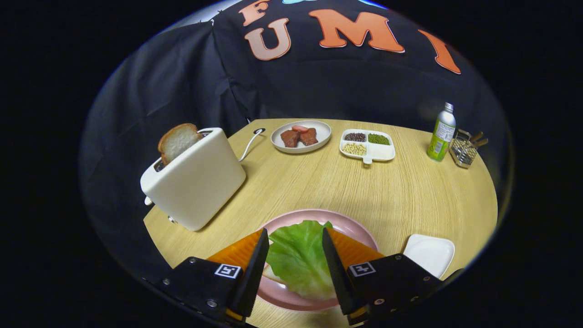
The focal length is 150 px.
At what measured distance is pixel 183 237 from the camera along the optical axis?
0.26 meters

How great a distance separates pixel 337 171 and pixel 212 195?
0.951 feet

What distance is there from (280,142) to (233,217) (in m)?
0.30

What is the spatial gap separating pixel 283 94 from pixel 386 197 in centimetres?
77.8

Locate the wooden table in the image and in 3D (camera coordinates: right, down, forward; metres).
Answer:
[401, 191], at (0.220, 0.052, 0.256)

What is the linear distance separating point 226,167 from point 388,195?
0.35 meters

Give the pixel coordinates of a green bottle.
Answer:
(442, 133)

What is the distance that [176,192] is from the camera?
19.8 centimetres

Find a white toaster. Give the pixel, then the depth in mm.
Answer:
[196,180], 235 mm

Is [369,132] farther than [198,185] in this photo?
Yes

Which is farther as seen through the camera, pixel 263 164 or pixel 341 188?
pixel 263 164

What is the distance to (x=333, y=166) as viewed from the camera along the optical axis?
14.06 inches

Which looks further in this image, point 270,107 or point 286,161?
point 270,107

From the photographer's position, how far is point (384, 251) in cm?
17.5

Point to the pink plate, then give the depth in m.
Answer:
(350, 228), 0.205 m

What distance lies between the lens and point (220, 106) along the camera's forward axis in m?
0.83

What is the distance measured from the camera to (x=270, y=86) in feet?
2.44

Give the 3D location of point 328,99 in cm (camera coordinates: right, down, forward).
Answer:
(15.5, -38.4, 63.2)

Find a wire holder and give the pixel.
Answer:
(464, 148)

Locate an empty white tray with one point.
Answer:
(430,253)

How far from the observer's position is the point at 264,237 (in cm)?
12.1

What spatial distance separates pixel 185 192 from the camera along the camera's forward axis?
217mm

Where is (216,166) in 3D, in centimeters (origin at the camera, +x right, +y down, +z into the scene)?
(-16.4, -0.9, 27.6)
